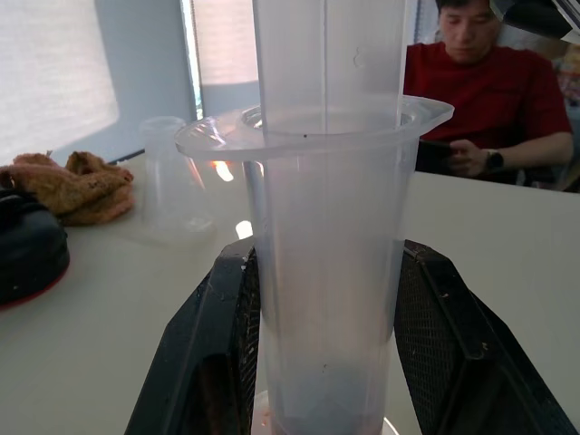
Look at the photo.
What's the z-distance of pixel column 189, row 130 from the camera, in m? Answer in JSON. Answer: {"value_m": 0.085}
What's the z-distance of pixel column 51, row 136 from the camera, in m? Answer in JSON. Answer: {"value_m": 0.732}
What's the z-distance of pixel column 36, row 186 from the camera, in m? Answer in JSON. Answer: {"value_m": 0.399}
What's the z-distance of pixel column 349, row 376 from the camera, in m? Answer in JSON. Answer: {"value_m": 0.091}
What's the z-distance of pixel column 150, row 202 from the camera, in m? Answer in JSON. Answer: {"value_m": 0.409}
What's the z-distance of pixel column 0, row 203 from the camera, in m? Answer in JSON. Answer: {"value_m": 0.336}
